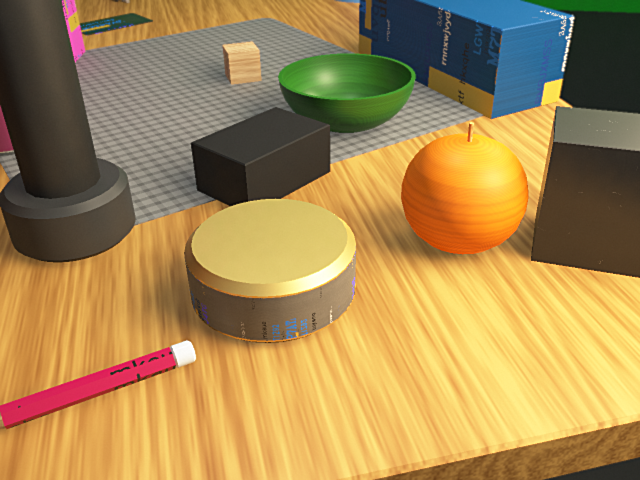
Tell me the distance from the viewpoint to the bowl at pixel (347, 83). No need to be exact.
=> 56 cm
Depth estimate for the card at pixel (112, 23), please. No need to be exact.
=> 79 cm
camera to the surface at (571, 188) distance pls
No need to be exact.
=> 34 cm
Tell me how far into the scene the surface at (310, 322) sits, measured from the camera. No need to be exact.
=> 31 cm
Range to the box at pixel (473, 49)? No need to be exact.
=> 53 cm
Camera-to-surface at (611, 42) range? No need to be exact.
=> 298 cm
how far away is the surface at (330, 389) from the camera in this shot
No need to be exact.
=> 29 cm
